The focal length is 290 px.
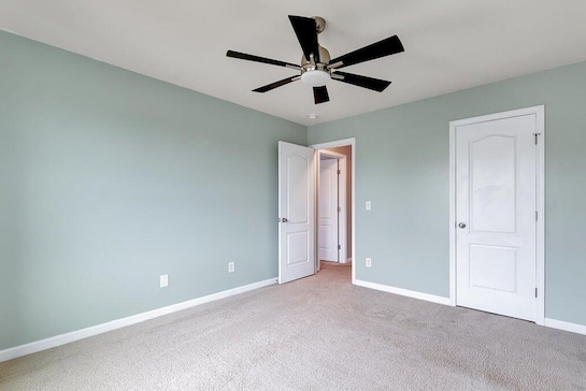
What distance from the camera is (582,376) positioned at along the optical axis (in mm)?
1757

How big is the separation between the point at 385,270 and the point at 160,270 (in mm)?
2676

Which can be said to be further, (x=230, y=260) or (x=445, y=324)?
(x=230, y=260)

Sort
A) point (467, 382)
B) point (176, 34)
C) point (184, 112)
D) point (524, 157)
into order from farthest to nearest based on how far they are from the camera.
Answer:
point (184, 112), point (524, 157), point (176, 34), point (467, 382)

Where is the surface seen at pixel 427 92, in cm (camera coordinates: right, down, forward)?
(153, -116, 325)

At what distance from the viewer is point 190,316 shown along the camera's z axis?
116 inches

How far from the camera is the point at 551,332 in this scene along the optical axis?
2.40m

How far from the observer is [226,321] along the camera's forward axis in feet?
9.16

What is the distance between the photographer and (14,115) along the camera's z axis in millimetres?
2295

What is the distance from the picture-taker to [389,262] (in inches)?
145

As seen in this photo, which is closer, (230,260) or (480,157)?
(480,157)

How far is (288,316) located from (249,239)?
4.13 feet

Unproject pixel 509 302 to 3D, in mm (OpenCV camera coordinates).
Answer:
(2192, 1089, 2756)

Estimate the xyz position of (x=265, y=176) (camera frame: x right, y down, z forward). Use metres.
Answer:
(-0.38, -0.25, 4.05)

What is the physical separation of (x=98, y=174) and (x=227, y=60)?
151 cm

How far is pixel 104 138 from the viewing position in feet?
8.85

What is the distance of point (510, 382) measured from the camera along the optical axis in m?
1.72

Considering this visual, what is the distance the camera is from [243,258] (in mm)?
3741

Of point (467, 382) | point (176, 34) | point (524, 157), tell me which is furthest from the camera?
point (524, 157)

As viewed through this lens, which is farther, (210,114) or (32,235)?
(210,114)

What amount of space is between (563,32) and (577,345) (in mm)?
2432

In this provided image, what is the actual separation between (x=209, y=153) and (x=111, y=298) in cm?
175

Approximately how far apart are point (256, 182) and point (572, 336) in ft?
11.8
